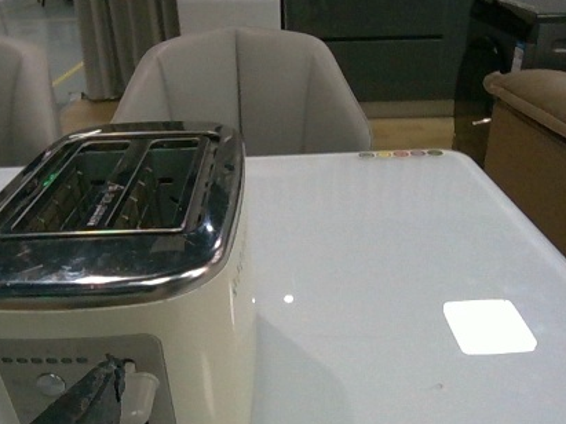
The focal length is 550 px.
Question: Please tell me the depth of the cream toaster located at (101, 318) as seen from the camera. Use meters.
Answer: 0.258 meters

Question: side-to-side offset of the cream toaster located at (101, 318) from fingertips
Use meters.
Answer: Left 0.093 meters

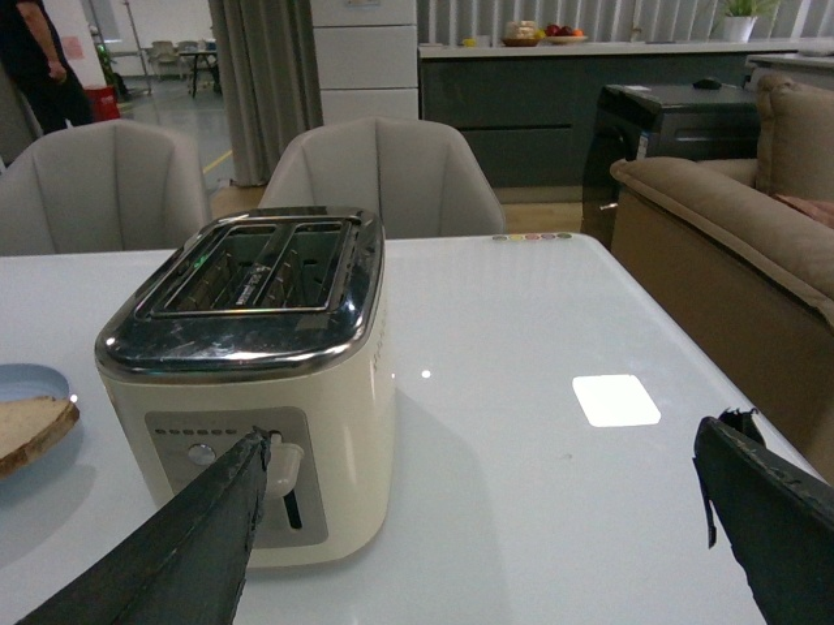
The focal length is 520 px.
Question: Please tell me the depth of the toaster located at (253, 376) as seen from the camera. Use meters.
Answer: 0.255 meters

Question: side-to-side offset of the toaster located at (253, 376) from fingertips
Use meters.
Answer: Left 0.090 meters

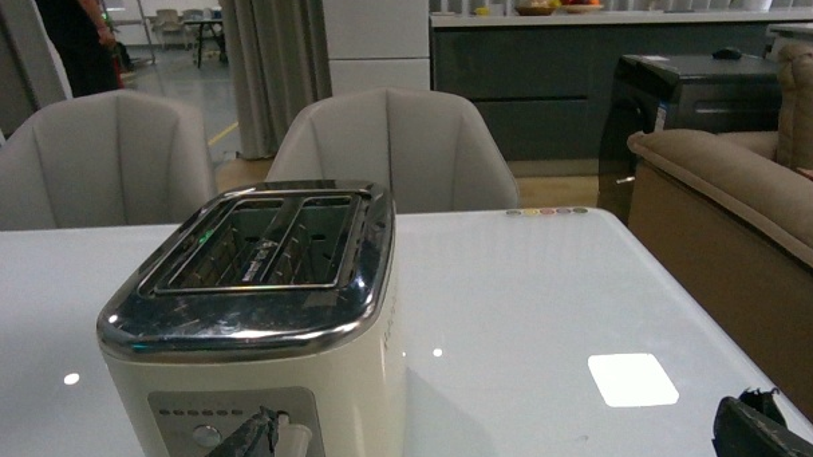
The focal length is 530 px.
Question: Please tell me the depth of the toaster located at (269, 357) as seen from the camera. Use meters.
Answer: 0.255 meters

Question: side-to-side offset of the toaster located at (269, 357) from fingertips
Use meters.
Answer: Left 0.085 meters

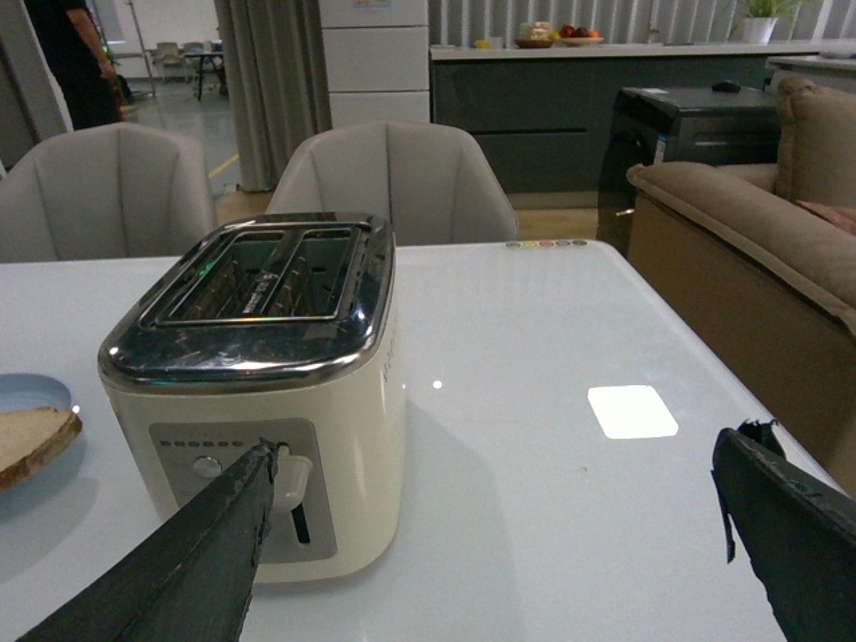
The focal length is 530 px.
Question: Please tell me the depth of the toaster located at (256, 388) as seen from the camera. Use meters.
Answer: 0.255 meters

Question: side-to-side offset of the toaster located at (256, 388) from fingertips
Use meters.
Answer: Left 0.092 meters

